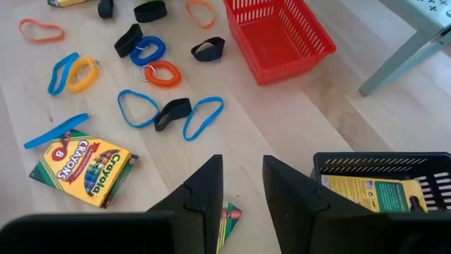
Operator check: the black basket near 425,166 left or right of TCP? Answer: right
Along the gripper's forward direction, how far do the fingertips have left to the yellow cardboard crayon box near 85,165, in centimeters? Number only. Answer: 15
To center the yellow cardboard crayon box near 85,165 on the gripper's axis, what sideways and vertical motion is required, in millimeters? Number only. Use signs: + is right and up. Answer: [-179, -86]
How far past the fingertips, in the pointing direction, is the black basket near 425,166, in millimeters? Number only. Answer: 135
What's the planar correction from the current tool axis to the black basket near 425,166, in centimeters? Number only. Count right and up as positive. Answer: [22, -8]
